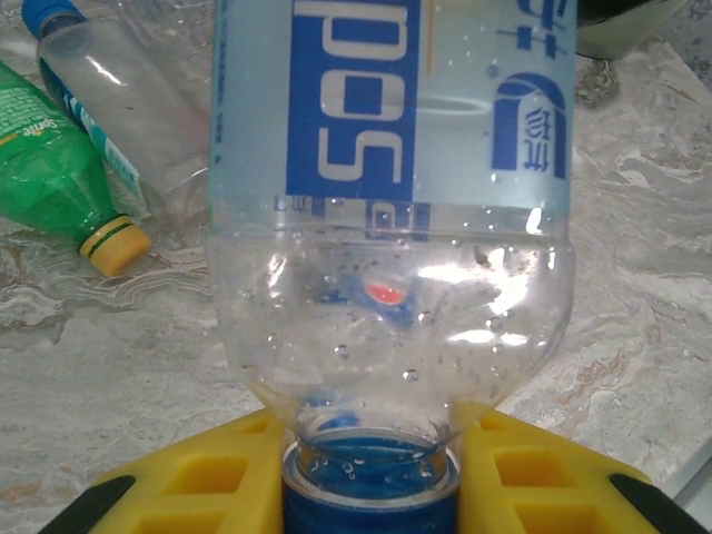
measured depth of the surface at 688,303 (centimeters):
37.3
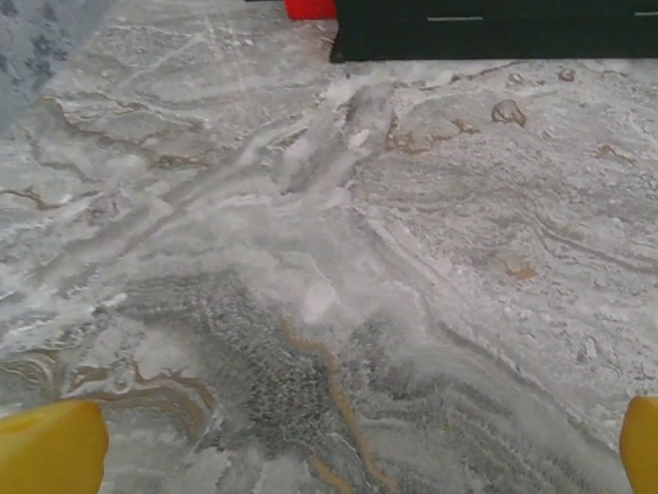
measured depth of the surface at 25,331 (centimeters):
18.5
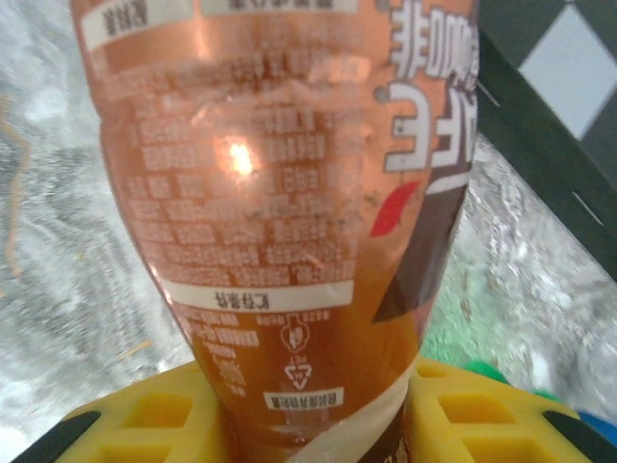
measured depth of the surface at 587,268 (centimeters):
20.8
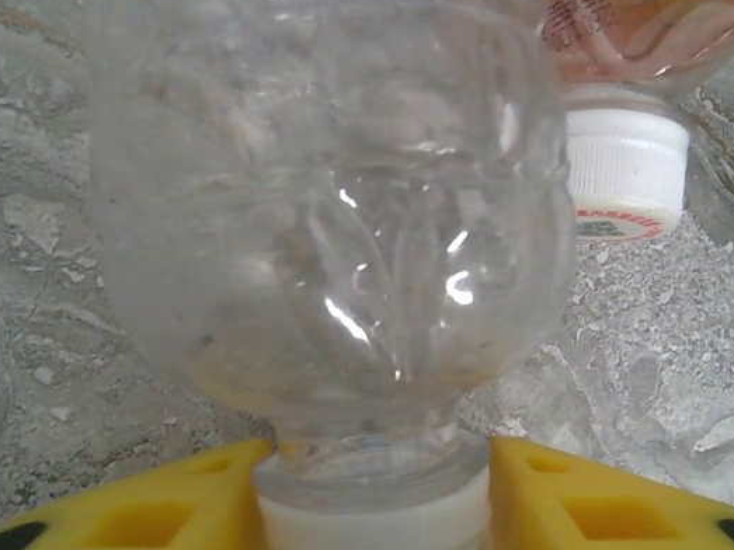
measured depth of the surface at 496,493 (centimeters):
8.2
